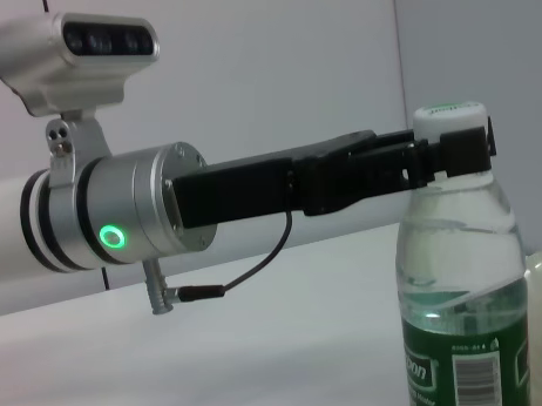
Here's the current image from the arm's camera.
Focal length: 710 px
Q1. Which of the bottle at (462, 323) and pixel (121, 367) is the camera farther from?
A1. pixel (121, 367)

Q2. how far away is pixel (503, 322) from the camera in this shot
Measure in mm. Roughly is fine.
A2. 323 millimeters

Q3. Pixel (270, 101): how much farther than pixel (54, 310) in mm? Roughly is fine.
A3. 109 millimeters

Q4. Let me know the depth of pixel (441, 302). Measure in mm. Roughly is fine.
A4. 324 millimeters

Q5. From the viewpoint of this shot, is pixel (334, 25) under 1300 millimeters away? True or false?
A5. true

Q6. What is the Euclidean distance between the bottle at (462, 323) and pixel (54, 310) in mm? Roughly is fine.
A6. 475 millimeters

